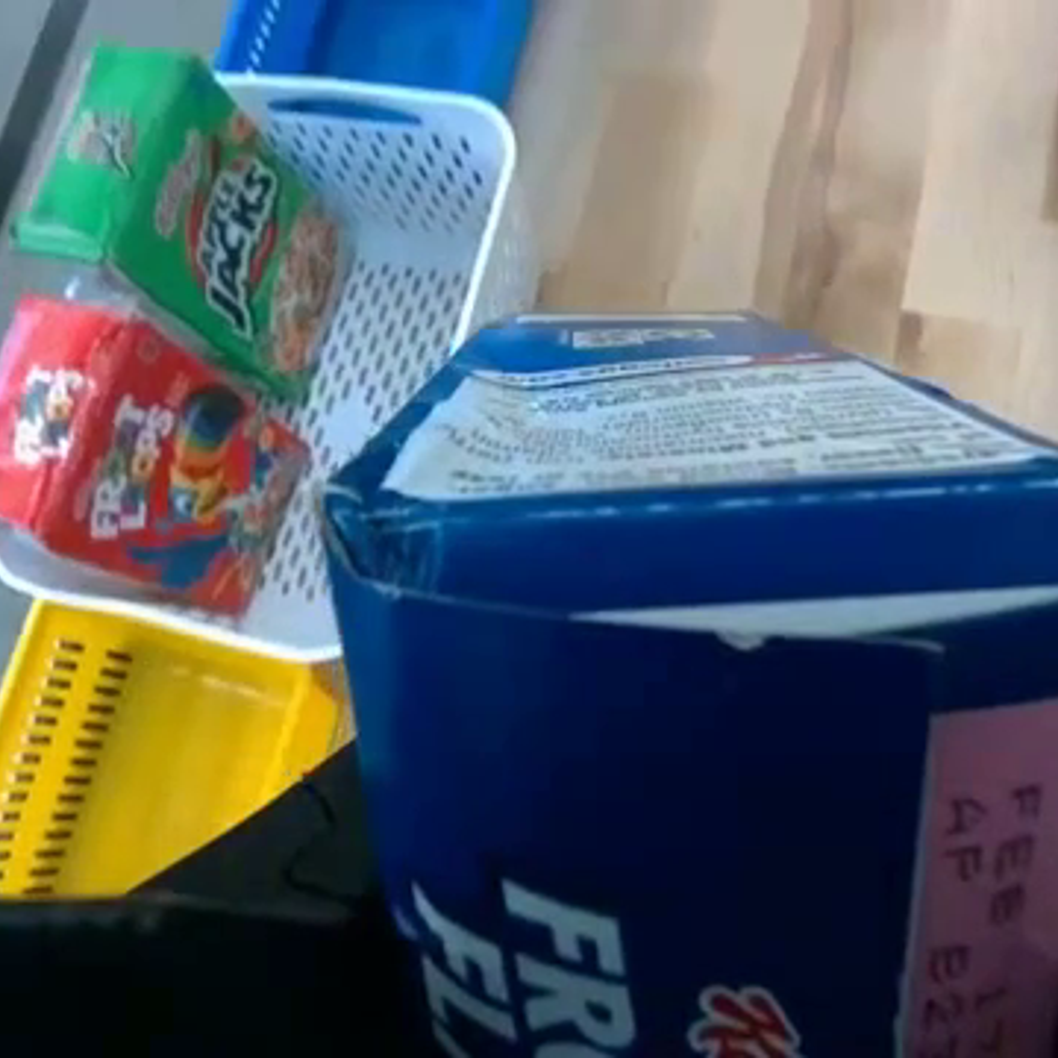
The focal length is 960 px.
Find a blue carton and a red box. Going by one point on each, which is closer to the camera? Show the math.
Blue carton: at (736, 583), depth ≈ 4.6 cm
Red box: at (121, 456), depth ≈ 28.6 cm
Depths: 4.6 < 28.6
Closer to the camera: blue carton
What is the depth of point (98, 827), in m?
0.369
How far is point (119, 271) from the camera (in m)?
0.288
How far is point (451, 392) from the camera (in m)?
0.073
